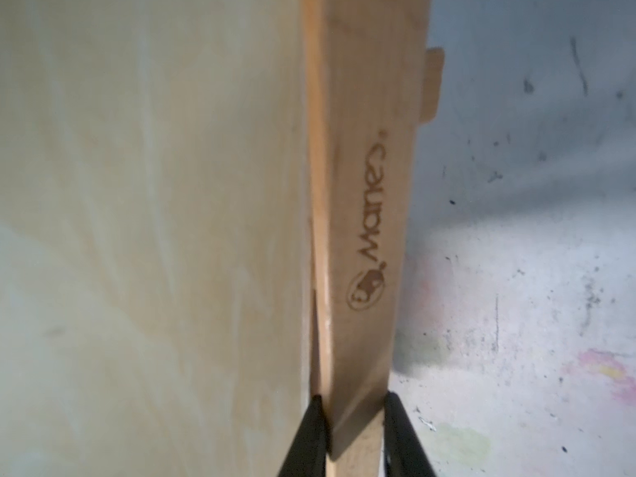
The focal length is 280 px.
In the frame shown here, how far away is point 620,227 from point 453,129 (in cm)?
7.1

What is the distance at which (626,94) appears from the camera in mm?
83

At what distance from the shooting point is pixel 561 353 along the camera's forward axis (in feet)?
0.365

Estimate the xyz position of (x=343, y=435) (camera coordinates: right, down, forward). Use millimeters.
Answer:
(8, 54, 80)

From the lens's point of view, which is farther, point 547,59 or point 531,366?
point 531,366

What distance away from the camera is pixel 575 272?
0.102 meters

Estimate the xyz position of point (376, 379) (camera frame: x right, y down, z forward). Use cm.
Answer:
(1.8, 3.9, 8.0)

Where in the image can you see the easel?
(367, 195)

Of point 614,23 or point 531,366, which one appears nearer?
point 614,23

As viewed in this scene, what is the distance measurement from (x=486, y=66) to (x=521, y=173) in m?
0.042

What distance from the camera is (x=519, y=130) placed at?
0.104 m

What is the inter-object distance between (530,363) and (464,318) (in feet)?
0.110

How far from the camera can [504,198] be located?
4.44 inches

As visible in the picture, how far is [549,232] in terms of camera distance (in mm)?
104

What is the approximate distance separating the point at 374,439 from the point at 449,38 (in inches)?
5.73

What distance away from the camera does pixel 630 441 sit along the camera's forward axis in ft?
0.332

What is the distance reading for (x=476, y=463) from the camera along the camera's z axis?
152 mm

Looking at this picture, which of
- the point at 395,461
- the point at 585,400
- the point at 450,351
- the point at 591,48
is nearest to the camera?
the point at 395,461
